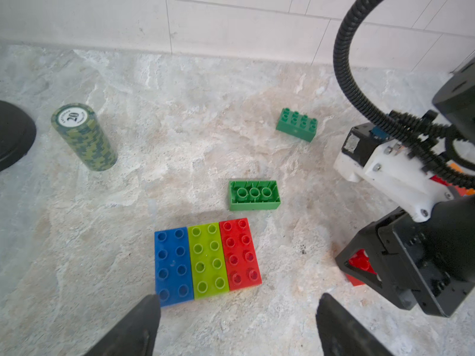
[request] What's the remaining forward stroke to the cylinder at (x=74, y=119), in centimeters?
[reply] 15.0
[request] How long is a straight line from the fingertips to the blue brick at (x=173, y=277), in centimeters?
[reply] 10.1
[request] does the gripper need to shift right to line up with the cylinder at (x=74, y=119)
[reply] No
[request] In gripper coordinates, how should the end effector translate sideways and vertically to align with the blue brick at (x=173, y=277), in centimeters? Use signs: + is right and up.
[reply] [-5.7, -5.8]
